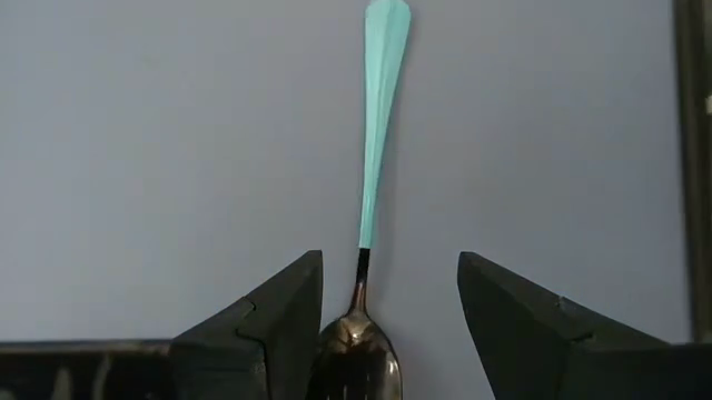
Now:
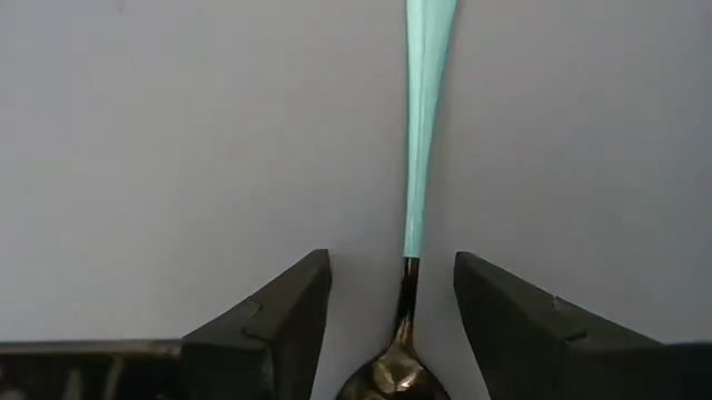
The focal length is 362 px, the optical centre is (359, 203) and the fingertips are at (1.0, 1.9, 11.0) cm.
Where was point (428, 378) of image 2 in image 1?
[377, 331]
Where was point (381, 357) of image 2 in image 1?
[343, 316]
